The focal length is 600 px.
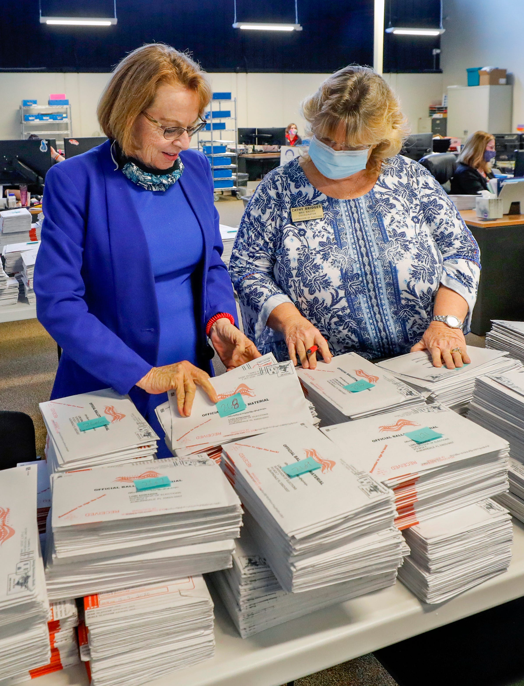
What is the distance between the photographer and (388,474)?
98 cm

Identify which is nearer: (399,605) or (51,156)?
(399,605)

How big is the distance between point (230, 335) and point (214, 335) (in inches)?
2.7

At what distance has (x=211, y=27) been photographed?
46.6 feet

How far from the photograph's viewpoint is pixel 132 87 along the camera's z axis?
1333 mm

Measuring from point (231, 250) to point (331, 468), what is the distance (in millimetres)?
2601

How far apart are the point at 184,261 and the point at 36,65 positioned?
14.2 m

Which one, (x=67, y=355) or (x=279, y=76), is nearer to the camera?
(x=67, y=355)

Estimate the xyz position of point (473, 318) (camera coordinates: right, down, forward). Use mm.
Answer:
(1746, -204, 4945)

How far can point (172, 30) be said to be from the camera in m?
13.9

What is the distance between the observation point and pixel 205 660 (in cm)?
90

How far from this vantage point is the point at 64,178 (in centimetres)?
137

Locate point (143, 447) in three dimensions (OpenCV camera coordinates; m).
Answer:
(-0.22, 0.19, 1.10)

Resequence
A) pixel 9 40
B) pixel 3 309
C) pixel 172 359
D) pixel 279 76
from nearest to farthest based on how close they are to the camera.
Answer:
pixel 172 359 < pixel 3 309 < pixel 9 40 < pixel 279 76

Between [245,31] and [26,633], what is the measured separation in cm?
1592

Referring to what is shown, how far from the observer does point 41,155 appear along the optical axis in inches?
184

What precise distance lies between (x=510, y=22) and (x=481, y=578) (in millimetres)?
15171

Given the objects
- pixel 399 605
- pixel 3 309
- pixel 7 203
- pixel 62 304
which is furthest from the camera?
pixel 7 203

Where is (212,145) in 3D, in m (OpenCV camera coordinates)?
(-0.92, -3.66, 11.12)

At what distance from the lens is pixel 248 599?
91 cm

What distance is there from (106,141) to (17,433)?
805 mm

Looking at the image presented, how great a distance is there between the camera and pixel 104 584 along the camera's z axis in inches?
34.3

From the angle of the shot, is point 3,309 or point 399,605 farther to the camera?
point 3,309
